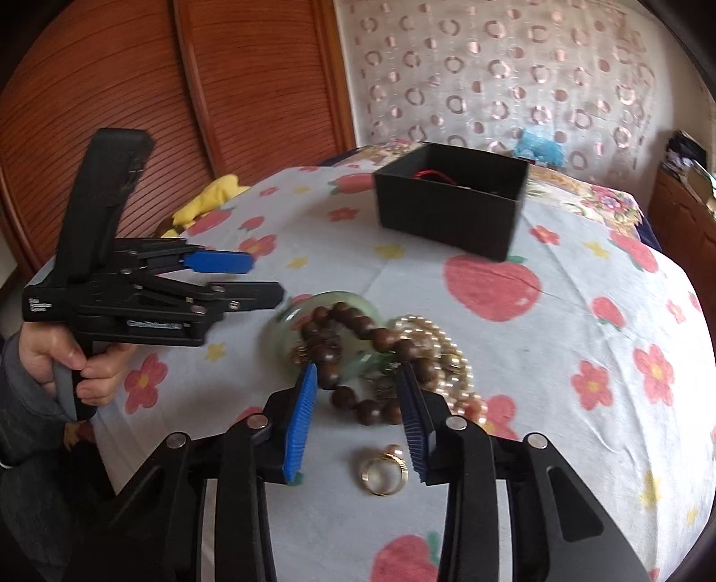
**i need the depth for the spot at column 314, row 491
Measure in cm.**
Estimated at 10.9 centimetres.

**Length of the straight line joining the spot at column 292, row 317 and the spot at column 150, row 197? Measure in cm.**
Around 81.9 centimetres, point to point.

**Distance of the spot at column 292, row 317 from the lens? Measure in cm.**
It's about 19.1 centimetres away.

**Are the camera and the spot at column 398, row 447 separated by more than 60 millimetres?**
Yes

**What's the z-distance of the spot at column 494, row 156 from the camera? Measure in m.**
Roughly 0.244 metres from the viewpoint.

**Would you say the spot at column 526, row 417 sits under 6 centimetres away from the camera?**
No

